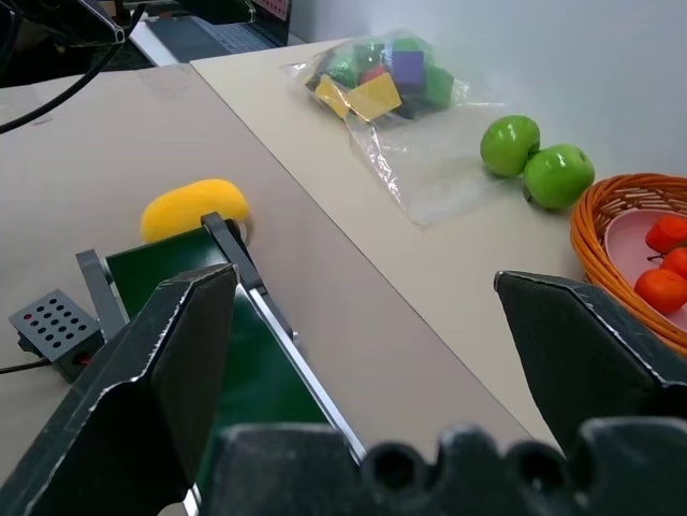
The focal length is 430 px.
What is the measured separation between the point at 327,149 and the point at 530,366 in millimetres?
493

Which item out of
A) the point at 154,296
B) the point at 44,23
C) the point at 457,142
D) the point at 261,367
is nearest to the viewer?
the point at 154,296

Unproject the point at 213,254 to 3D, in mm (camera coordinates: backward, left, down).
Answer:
(-318, 93, -1)

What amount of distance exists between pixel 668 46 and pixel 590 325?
0.590 meters

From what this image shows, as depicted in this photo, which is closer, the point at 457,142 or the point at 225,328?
the point at 225,328

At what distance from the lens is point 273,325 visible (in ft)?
0.902

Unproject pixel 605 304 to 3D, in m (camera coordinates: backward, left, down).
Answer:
(-0.070, -0.044, 0.008)

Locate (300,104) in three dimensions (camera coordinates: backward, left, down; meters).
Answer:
(-0.628, 0.056, -0.220)

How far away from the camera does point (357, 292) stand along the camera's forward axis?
15.39 inches

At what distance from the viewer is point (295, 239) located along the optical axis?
1.411 feet

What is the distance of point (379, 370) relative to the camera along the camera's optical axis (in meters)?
0.336

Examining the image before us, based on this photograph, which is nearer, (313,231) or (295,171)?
(313,231)

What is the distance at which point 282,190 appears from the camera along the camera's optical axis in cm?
48.3

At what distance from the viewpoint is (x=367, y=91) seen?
1.906 feet

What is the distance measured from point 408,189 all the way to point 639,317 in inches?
10.52

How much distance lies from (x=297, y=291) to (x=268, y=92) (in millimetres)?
388

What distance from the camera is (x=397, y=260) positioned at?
1.400 feet

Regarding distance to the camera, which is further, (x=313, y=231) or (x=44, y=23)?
(x=313, y=231)

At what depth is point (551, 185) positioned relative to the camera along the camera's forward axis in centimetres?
48.4

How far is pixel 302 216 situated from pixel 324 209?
0.094 feet

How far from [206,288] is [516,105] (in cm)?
67.6

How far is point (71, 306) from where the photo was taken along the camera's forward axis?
0.310 meters

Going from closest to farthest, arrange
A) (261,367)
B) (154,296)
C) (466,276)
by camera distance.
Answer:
(154,296) → (261,367) → (466,276)
